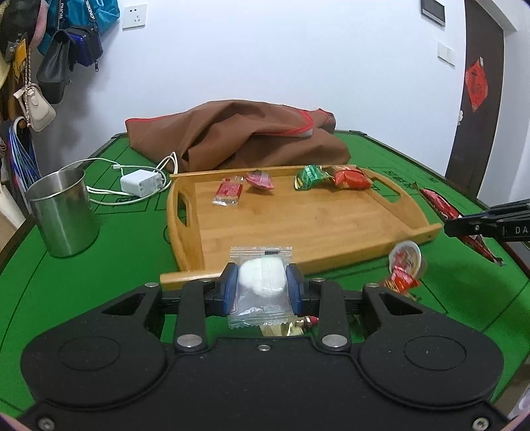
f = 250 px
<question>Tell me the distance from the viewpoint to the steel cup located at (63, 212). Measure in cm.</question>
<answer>22.2 centimetres.</answer>
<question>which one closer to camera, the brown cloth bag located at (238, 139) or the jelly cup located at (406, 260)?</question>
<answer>The jelly cup.</answer>
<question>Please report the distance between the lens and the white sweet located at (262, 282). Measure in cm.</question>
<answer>13.8 centimetres.</answer>
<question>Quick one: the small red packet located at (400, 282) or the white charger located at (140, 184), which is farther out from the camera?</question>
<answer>The white charger.</answer>
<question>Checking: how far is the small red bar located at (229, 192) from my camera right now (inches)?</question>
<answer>15.0 inches.</answer>
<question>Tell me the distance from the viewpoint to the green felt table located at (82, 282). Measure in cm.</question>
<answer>21.4 centimetres.</answer>
